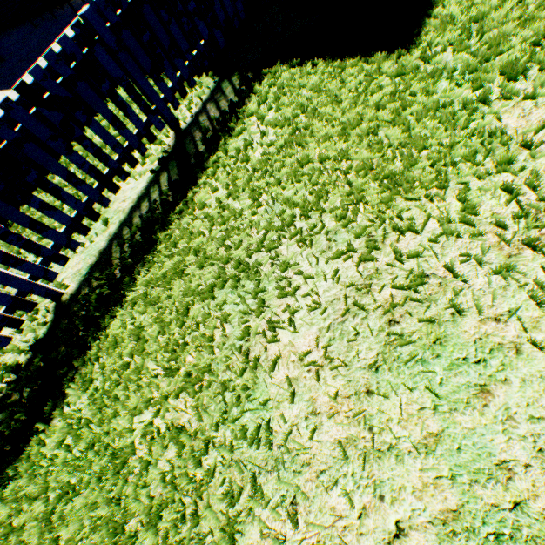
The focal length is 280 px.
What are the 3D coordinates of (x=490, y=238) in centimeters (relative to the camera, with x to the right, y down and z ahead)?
(141, -22, 180)

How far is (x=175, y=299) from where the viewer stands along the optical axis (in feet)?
8.36

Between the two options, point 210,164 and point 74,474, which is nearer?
point 74,474

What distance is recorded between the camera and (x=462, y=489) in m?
1.39

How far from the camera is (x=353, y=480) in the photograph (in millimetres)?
1566

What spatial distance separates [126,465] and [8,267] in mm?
3687

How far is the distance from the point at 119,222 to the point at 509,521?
4.12 meters

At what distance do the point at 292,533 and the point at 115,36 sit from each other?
15.2 ft

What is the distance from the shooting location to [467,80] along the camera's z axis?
232cm

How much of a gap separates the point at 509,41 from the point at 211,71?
3577 mm

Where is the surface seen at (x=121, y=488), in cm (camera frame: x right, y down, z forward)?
(-110, 157, 203)

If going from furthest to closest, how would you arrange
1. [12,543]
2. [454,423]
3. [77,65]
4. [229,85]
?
[229,85], [77,65], [12,543], [454,423]

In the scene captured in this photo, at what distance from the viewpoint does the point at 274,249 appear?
2411mm

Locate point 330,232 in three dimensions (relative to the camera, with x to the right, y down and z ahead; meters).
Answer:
(0.47, -0.32, 2.27)

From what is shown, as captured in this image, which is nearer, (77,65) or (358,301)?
(358,301)

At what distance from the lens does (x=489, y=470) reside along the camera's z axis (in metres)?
1.38

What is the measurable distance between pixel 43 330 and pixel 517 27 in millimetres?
5445

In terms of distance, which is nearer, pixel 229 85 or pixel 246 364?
pixel 246 364

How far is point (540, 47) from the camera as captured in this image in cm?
219

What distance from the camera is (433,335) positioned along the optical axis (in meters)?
1.70

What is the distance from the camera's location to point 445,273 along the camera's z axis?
5.97 ft

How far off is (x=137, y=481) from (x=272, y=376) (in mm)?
1218

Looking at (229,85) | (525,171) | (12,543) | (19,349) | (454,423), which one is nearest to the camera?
(454,423)
